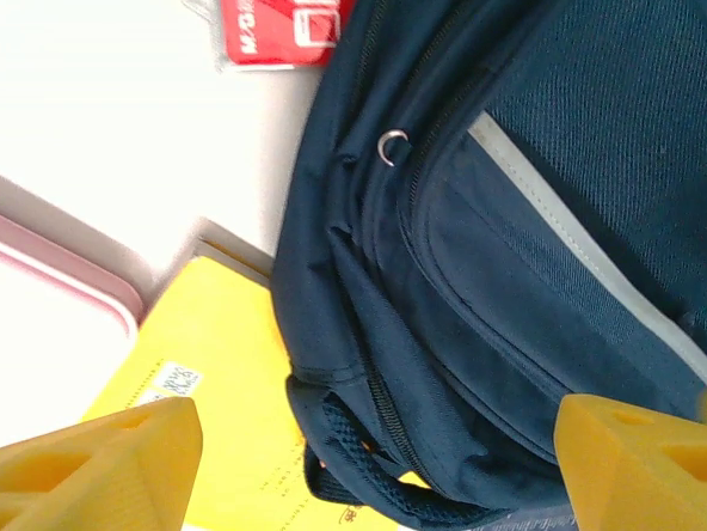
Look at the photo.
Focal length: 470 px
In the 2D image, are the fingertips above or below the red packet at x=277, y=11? below
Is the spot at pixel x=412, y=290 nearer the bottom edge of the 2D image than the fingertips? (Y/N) N
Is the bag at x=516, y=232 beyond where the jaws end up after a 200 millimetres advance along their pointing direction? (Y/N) N
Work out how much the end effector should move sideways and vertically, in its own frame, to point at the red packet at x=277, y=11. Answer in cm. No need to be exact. left: 4 centimetres / up: 7 centimetres
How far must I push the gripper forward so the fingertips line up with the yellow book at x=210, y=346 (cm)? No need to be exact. 11 centimetres
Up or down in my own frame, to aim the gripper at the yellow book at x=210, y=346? down
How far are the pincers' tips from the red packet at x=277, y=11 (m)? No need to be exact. 0.17 metres
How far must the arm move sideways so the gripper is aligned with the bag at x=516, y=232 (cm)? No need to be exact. right: 6 centimetres
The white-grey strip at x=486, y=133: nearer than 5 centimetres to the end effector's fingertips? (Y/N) N
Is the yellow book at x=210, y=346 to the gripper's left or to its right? left
